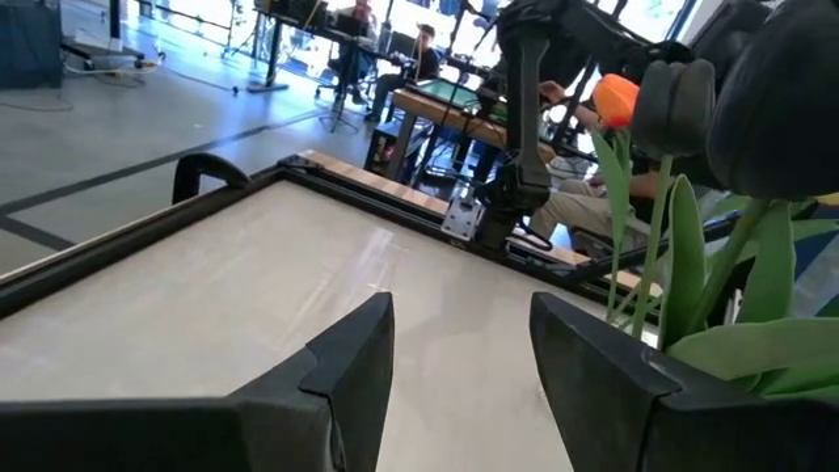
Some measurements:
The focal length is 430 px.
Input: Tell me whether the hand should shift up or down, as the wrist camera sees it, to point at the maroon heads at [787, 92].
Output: Up.
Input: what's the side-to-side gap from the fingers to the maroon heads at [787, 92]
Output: 2.7 inches to the right.
